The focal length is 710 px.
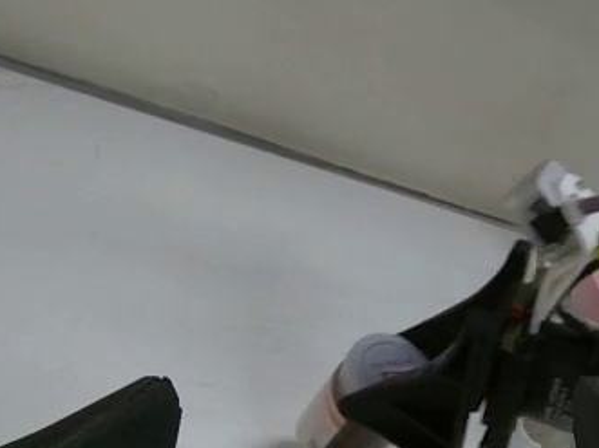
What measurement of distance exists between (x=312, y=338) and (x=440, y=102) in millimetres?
281

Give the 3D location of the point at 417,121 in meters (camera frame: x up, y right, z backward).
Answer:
(0.102, 0.120, -0.725)

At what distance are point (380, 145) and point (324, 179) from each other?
0.073m

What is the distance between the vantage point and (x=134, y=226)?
591 millimetres

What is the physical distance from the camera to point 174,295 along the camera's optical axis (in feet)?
1.838

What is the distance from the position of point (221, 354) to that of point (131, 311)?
2.85 inches

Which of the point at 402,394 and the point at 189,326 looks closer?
the point at 402,394

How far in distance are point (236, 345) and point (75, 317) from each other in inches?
4.56

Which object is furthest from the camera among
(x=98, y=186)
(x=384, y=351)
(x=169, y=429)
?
(x=98, y=186)

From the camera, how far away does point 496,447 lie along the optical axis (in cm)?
35.6

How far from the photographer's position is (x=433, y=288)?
68.4 centimetres

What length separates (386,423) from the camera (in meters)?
0.384

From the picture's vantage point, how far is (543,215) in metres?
0.321

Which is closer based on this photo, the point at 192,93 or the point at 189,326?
the point at 189,326

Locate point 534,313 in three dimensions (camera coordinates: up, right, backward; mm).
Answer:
(-44, 117, -338)

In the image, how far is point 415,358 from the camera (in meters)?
0.428

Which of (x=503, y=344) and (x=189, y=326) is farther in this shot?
(x=189, y=326)

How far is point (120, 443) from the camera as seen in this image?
118 mm

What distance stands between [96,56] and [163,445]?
0.584 m

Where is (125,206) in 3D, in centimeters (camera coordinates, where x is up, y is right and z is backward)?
(1.2, -13.8, -60.1)

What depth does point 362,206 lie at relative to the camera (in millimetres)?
720

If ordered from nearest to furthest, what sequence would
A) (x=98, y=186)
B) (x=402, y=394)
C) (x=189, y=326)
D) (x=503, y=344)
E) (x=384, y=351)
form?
(x=503, y=344) → (x=402, y=394) → (x=384, y=351) → (x=189, y=326) → (x=98, y=186)

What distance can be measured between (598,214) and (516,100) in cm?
39.4
